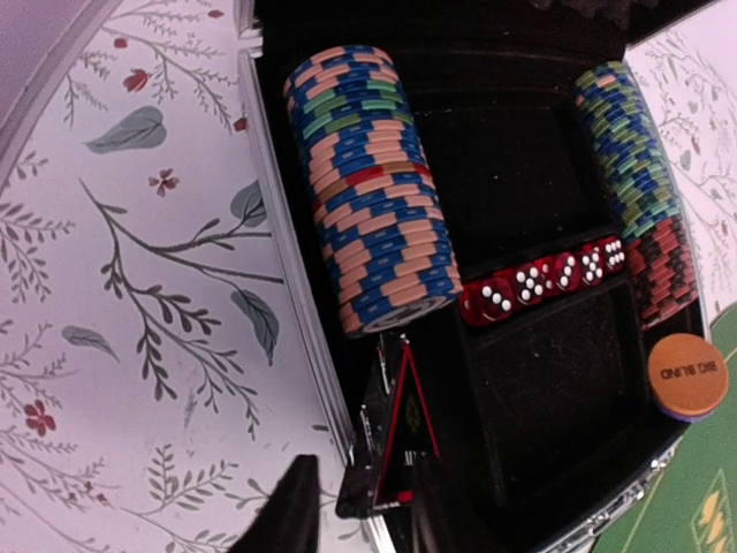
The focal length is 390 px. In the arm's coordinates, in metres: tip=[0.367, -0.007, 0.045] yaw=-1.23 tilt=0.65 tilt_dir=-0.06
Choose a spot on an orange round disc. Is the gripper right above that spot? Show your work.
Orange round disc: at (686, 369)
Going straight down, the gripper lands at: (366, 470)
Offset right in the picture ≈ 0.174 m
Offset up in the picture ≈ 0.008 m
Picture right, in the arm's axes = (cos(yaw), sin(yaw)) = (cos(-1.23), sin(-1.23)) = (0.334, -0.942)
Picture up, in the arm's axes = (-sin(yaw), cos(yaw)) = (0.942, 0.334)
Move = offset right * picture right + offset up * picture up = 0.174 * (0.334, -0.942) + 0.008 * (0.942, 0.334) = (0.066, -0.161) m
New position = tip + move = (0.367, -0.007) + (0.066, -0.161) = (0.433, -0.168) m
Length of the move = sqrt(0.066^2 + (-0.161)^2) = 0.174 m
Lined up (within 0.02 m)? 0.174 >= 0.02, so no
